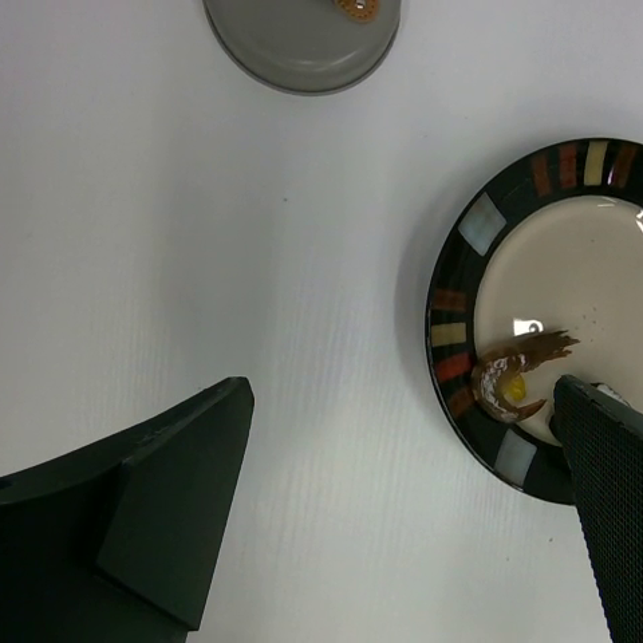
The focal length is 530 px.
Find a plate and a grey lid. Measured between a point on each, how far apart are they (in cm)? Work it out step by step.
Plate: at (598, 240), depth ≈ 32.7 cm
Grey lid: at (298, 46), depth ≈ 27.8 cm
Difference in the image plane ≈ 20.4 cm
Depth difference = 32.7 - 27.8 = 4.9 cm
Total distance = √(difference in the image plane² + depth difference²) = √(20.4² + 4.9²) = 21.0 cm
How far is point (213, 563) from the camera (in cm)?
12.2
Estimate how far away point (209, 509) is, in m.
0.119
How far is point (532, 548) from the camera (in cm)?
34.4
